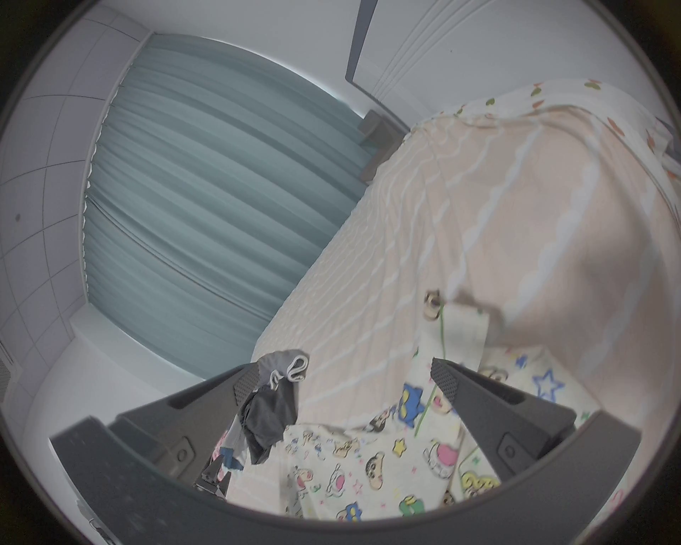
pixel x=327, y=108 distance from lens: 0.974 m
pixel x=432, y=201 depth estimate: 0.244 m
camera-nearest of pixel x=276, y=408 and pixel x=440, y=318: Pixel x=440, y=318
